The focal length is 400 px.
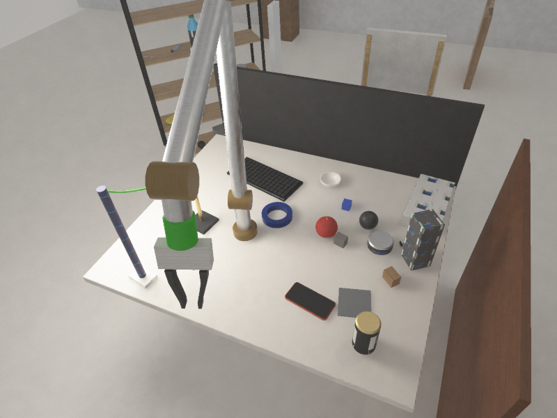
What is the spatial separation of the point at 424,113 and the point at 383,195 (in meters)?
0.343

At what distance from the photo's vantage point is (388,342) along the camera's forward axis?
44.19 inches

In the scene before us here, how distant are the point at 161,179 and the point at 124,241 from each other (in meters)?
0.598

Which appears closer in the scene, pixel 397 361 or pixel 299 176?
pixel 397 361

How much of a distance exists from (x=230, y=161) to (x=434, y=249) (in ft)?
2.248

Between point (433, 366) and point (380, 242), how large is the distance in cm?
74.1

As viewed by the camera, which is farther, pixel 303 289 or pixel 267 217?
pixel 267 217

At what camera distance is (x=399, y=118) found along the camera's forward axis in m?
1.566

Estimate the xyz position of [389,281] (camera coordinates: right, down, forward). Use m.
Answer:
(0.346, 0.226, 1.246)

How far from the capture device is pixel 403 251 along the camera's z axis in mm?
1318

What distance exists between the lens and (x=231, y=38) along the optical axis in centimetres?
103.9

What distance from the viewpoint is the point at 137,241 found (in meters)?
1.443

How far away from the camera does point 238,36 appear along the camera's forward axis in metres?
2.600

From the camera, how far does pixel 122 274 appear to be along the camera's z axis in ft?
4.398

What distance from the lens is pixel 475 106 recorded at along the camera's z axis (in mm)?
1419

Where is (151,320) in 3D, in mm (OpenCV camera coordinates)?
(-613, 539, 1931)

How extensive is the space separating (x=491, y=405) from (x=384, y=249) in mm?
526

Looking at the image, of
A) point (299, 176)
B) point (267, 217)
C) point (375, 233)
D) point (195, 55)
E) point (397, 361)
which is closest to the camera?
point (195, 55)

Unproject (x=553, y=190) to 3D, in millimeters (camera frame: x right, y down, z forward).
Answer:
(1671, -112, 2435)

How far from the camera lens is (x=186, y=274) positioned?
132.5 centimetres

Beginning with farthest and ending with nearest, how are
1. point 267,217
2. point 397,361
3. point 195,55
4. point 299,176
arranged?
point 299,176, point 267,217, point 397,361, point 195,55

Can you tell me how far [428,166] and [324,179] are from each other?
0.441m
